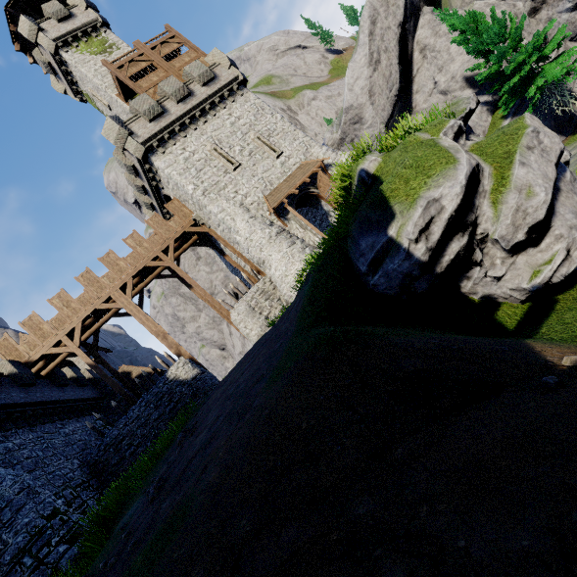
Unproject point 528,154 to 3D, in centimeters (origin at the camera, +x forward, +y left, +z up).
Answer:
(625, -482, 270)

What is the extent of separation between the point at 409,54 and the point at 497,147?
29.5m

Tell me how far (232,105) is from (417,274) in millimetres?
23053

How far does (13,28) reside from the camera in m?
27.5

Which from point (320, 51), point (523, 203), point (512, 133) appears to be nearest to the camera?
point (523, 203)

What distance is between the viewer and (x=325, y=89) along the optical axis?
159 ft

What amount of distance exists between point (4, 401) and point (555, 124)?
39939 millimetres

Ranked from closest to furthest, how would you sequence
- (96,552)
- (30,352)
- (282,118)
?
(96,552), (30,352), (282,118)

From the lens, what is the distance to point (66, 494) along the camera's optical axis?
1448cm

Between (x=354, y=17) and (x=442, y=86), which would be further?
(x=354, y=17)

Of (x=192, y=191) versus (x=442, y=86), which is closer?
(x=192, y=191)

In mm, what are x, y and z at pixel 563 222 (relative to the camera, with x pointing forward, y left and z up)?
(6156, -5410, 1298)

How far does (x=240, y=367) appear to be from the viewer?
531 inches

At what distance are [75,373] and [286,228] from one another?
20.1 m

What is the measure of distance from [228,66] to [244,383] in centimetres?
2509

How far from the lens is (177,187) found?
2204 cm

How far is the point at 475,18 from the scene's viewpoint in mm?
20976

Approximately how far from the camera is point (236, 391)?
9.21 m

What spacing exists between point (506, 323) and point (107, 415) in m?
28.2

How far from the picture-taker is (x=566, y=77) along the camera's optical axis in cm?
1932

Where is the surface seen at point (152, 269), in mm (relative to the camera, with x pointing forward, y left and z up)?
(23546, 10294, 1424)

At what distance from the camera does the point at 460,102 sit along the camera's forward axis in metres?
11.1

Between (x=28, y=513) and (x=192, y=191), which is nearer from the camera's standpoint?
(x=28, y=513)
